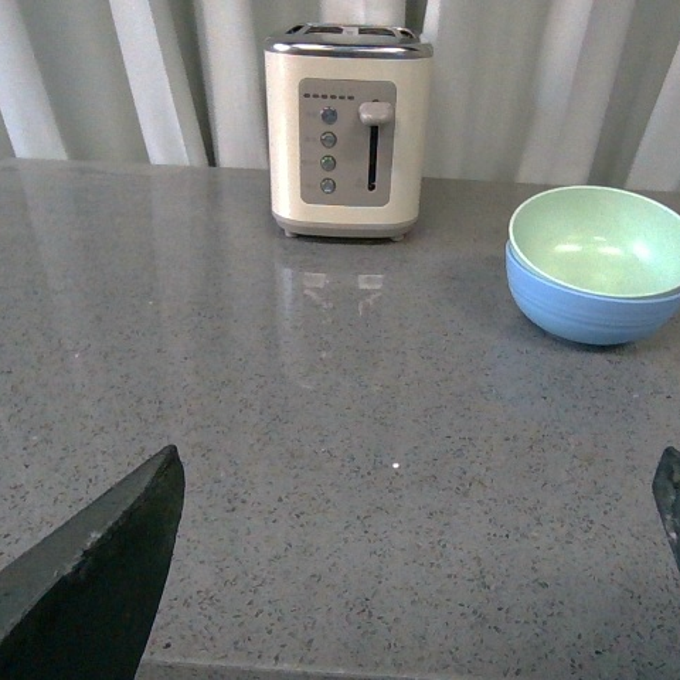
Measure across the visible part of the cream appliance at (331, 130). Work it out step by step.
Actual size ≈ 14.2 cm
Opposite edges: (269, 128), (423, 134)
Size in the image = √((423 - 269)² + (134 - 128)²) = 154 px
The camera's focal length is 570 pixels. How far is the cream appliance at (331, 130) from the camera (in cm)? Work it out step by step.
Depth = focal length × actual size / size in the image = 570 × 14.2 / 154 = 52.6 cm
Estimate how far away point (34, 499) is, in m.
0.283
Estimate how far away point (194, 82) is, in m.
0.744
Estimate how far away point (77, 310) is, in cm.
44.5
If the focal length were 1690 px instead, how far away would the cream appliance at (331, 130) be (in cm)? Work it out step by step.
Depth = focal length × actual size / size in the image = 1690 × 14.2 / 154 = 155.8 cm
